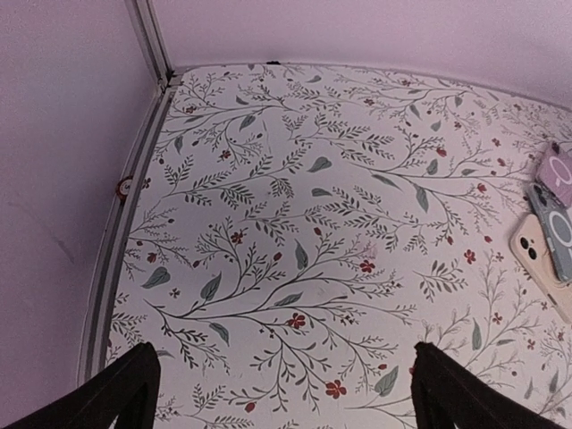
Q1. How far apart are the jaw tips and the pink-cased phone seen at 529,246?
A1. 36.2 cm

Q2. From the fingertips, how far forward (along the gripper axis) is the phone case seen at 547,207?
A2. 22.3 cm

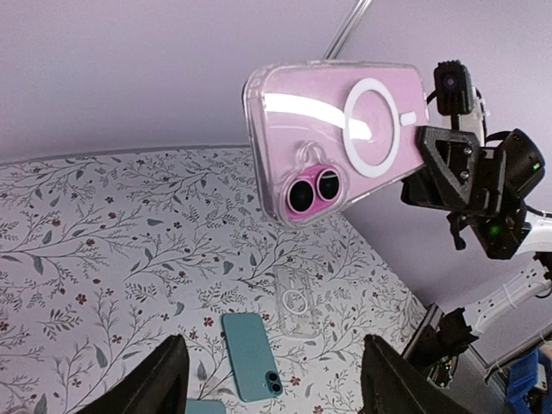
Q3. How far apart are the jaw tips and the teal phone seen at 250,353?
A3. 36.6 cm

Q4. From the fingertips, how far forward (along the gripper axis) is the pink phone seen at 332,125?
A4. 7.7 cm

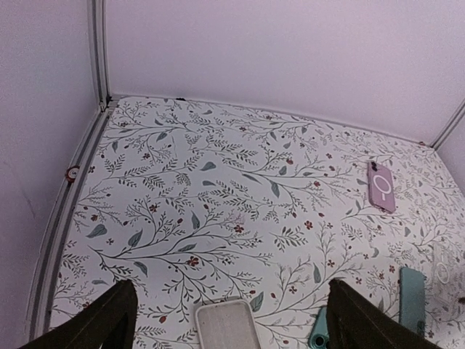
Q5. How far apart are the jaw tips and the teal phone seen at 318,339?
A5. 29.0 cm

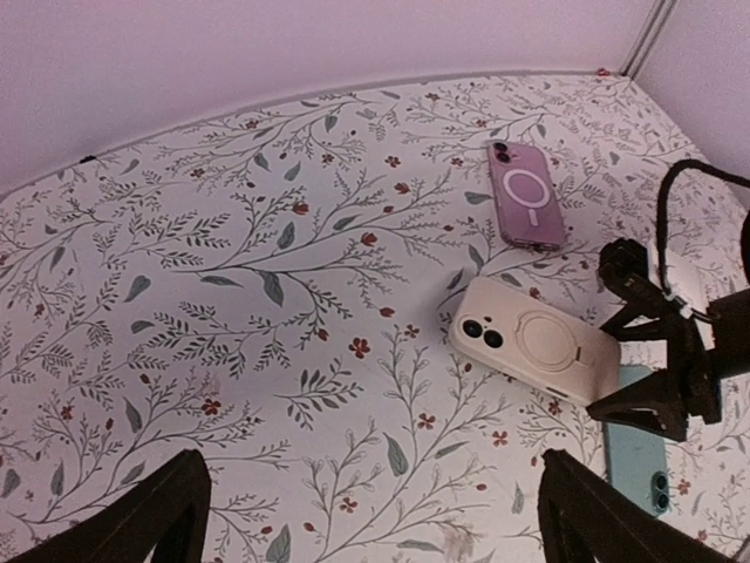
Q6. How far apart are the jaw tips and the teal phone case seen at 636,452?
A6. 32.0 cm

